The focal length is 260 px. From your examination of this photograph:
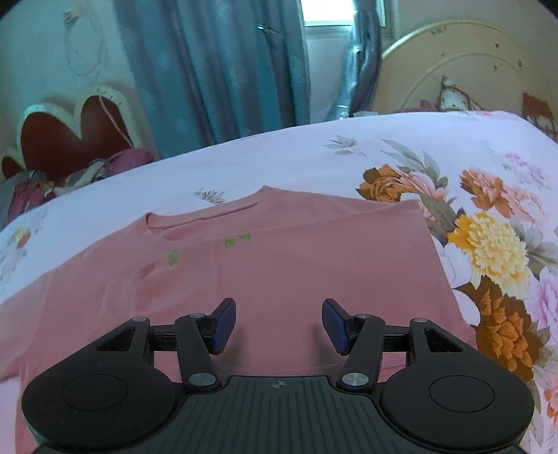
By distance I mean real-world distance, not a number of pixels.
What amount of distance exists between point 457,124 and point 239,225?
0.526 metres

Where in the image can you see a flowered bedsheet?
[384, 147]

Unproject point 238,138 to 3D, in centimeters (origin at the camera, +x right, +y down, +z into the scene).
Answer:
(-21.4, -54.3, 126.3)

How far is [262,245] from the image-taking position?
277 millimetres

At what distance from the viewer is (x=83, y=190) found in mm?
478

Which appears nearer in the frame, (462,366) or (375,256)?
(462,366)

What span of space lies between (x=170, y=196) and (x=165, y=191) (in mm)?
23

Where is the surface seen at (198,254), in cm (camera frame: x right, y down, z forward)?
(-9.0, 1.3, 28.2)

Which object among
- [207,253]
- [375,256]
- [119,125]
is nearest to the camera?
[375,256]

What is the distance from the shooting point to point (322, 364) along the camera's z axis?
0.183 metres

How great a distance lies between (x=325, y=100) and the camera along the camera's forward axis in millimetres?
1165

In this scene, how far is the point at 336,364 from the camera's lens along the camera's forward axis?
18.2cm

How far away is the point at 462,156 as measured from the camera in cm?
35.2

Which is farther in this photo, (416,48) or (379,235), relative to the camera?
(416,48)

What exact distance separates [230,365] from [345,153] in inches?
13.47

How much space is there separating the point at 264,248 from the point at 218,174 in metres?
0.188

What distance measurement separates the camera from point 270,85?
1.052 m

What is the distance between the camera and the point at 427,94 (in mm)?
1073
